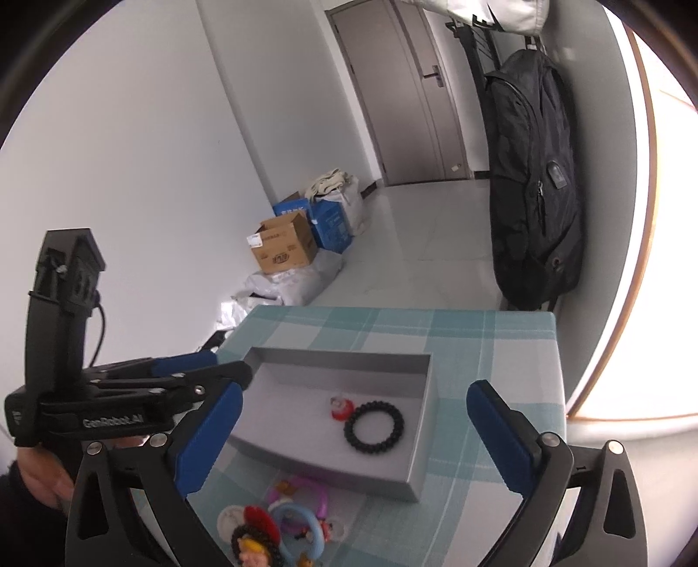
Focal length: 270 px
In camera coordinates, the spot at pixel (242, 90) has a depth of 105.2 centimetres.
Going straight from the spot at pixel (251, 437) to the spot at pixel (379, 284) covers 99.7 centimetres.
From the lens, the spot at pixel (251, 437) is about 23.7 centimetres away.
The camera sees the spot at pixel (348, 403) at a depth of 23.9 centimetres.
